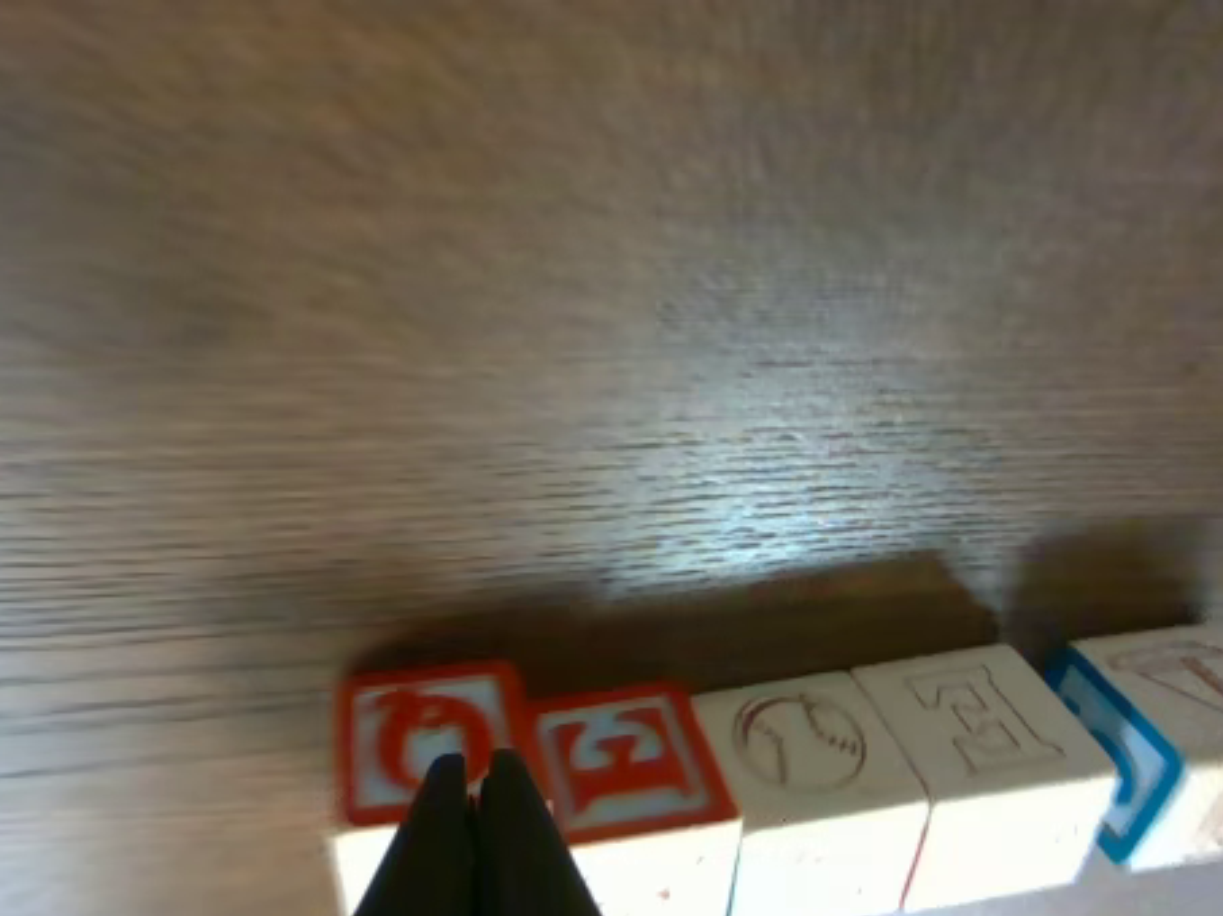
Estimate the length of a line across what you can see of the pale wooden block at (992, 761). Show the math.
Real size ~ 3.9 cm
Opposite edges: (968, 651), (1021, 891)
Apparent size = sqrt((1021 - 968)**2 + (891 - 651)**2) = 246 px
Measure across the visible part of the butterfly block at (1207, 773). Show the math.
Real size ~ 3.8 cm
Opposite edges: (1186, 628), (1220, 858)
Apparent size = sqrt((1220 - 1186)**2 + (858 - 628)**2) = 232 px
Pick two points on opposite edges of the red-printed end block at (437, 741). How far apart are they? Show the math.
Real size ~ 2.7 cm
Opposite edges: (339, 753), (529, 730)
Apparent size = sqrt((529 - 339)**2 + (753 - 730)**2) = 191 px
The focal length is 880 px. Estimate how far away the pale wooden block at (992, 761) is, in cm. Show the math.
Distance from the camera = focal length * real size / apparent size = 880 * 3.9 / 246 = 14.0 cm
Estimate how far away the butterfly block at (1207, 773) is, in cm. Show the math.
Distance from the camera = focal length * real size / apparent size = 880 * 3.8 / 232 = 14.4 cm
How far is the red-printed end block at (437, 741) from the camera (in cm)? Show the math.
Distance from the camera = focal length * real size / apparent size = 880 * 2.7 / 191 = 12.4 cm
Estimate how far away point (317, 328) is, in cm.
10.7
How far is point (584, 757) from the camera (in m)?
0.131
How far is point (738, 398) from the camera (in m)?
0.120
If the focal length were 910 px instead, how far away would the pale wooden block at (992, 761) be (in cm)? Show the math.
Distance from the camera = focal length * real size / apparent size = 910 * 3.9 / 246 = 14.4 cm
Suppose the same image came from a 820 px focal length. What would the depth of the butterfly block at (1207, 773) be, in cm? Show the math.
Distance from the camera = focal length * real size / apparent size = 820 * 3.8 / 232 = 13.4 cm
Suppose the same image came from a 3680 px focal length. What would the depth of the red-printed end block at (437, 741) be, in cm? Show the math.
Distance from the camera = focal length * real size / apparent size = 3680 * 2.7 / 191 = 52.0 cm
